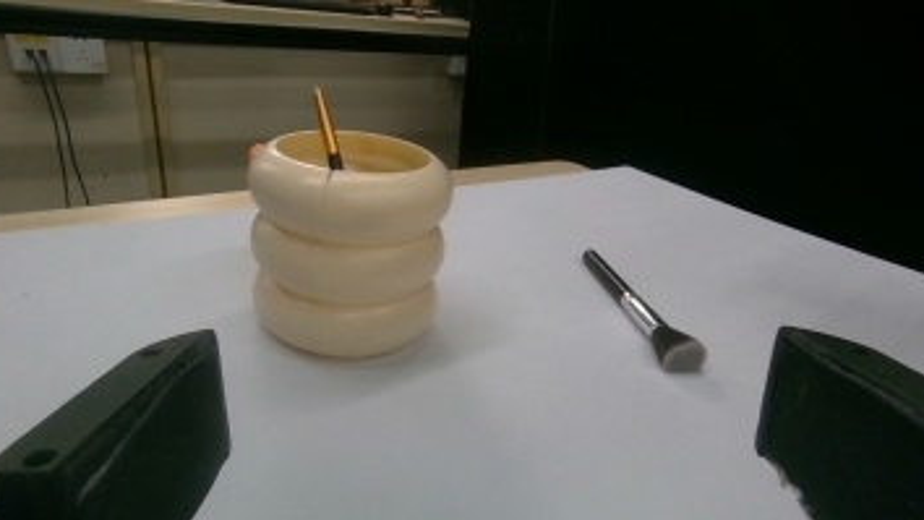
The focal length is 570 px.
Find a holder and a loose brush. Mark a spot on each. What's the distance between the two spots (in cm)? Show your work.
Holder: pixel (351, 241), depth ≈ 26.1 cm
Loose brush: pixel (640, 309), depth ≈ 36.9 cm
Difference across the image ≈ 17.6 cm
Depth difference = 36.9 - 26.1 = 10.8 cm
Total distance = √(difference across the image² + depth difference²) = √(17.6² + 10.8²) = 20.6 cm
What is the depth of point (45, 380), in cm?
26.0
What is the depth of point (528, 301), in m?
0.380
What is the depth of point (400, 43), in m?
1.262
